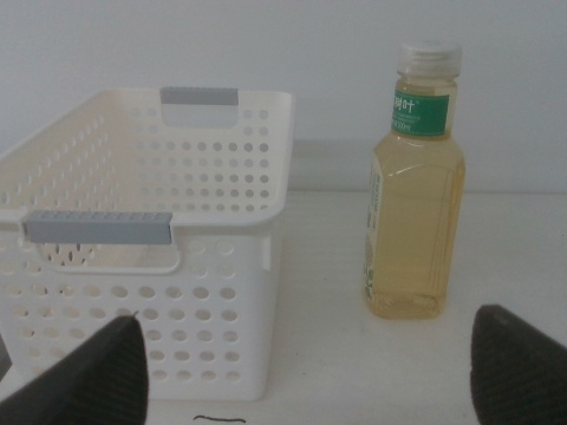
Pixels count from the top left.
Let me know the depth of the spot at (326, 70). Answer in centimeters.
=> 57.6 cm.
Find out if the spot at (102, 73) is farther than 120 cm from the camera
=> No.
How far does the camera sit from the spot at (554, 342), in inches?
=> 3.8 in.
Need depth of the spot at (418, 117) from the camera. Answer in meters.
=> 0.335 m.
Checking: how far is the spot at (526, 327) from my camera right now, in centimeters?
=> 10.2 cm.
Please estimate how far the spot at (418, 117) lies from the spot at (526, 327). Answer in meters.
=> 0.250 m.
